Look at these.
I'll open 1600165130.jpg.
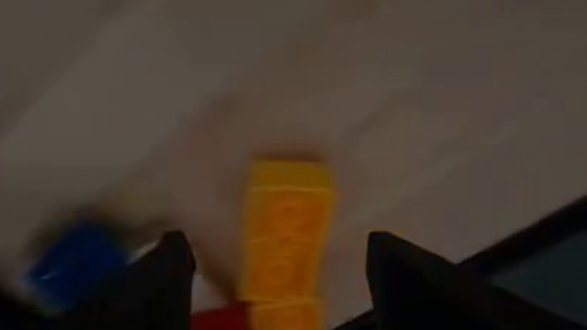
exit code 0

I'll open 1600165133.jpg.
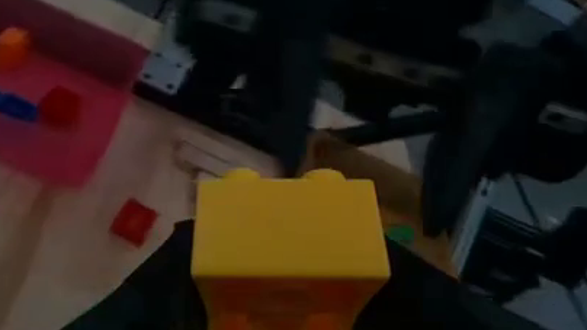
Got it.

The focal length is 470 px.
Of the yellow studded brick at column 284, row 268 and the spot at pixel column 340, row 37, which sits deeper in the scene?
The spot at pixel column 340, row 37
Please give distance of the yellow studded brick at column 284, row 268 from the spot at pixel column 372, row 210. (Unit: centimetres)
Around 1.9 centimetres
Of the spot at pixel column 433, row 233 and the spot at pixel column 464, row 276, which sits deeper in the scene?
The spot at pixel column 464, row 276
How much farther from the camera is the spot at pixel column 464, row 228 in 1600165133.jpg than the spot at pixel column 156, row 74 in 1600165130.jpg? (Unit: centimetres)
44.5 centimetres
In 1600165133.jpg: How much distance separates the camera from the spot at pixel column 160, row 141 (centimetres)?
Around 52.7 centimetres
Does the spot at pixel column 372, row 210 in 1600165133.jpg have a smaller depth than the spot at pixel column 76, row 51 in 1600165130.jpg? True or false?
True
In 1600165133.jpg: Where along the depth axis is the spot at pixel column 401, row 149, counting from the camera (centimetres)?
Around 68.4 centimetres
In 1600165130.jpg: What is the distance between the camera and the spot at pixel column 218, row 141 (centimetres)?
Around 19.5 centimetres
